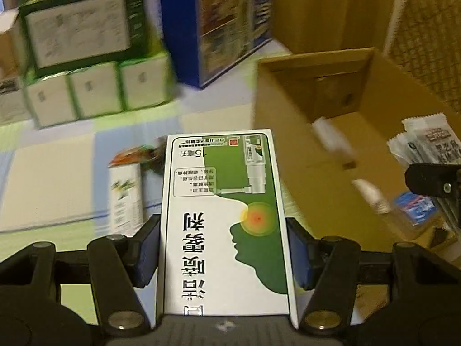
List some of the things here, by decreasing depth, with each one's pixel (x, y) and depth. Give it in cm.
1. small white green box: [96, 90], 53.5 cm
2. small white green box: [225, 251], 13.2 cm

